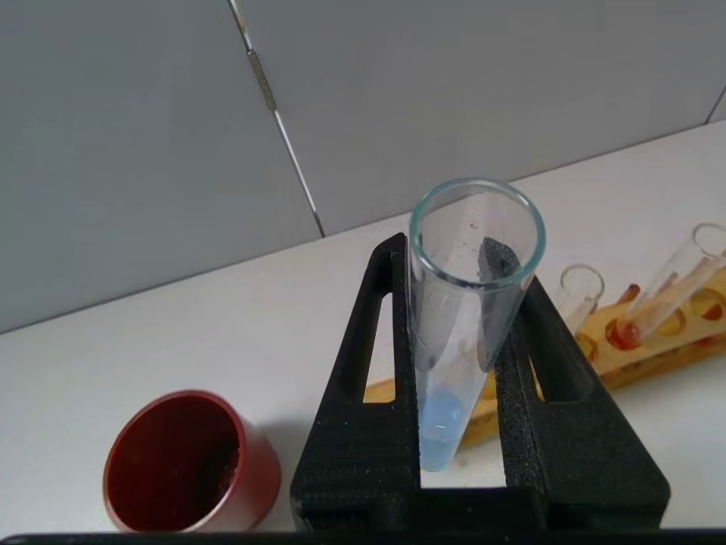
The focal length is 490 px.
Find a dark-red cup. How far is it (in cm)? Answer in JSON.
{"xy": [190, 478], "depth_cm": 34.2}
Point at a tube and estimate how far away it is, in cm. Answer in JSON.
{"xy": [705, 252], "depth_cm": 20.8}
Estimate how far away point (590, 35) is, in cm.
36.5
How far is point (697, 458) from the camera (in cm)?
33.9
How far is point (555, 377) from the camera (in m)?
0.091
